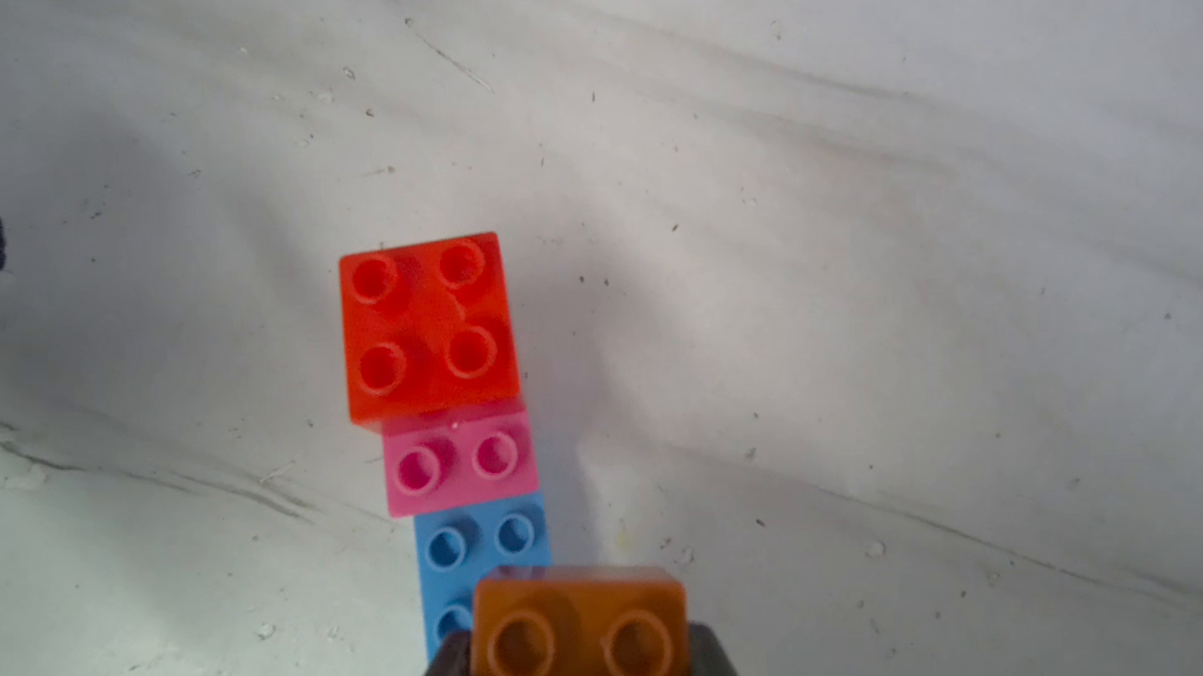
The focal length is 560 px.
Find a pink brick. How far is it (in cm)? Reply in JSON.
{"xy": [456, 458], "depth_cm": 11.6}
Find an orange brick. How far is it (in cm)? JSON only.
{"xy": [578, 635], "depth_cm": 8.1}
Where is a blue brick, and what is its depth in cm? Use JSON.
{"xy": [490, 534], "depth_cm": 12.6}
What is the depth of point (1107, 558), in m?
0.160
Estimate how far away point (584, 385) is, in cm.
16.4
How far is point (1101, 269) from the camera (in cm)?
18.1
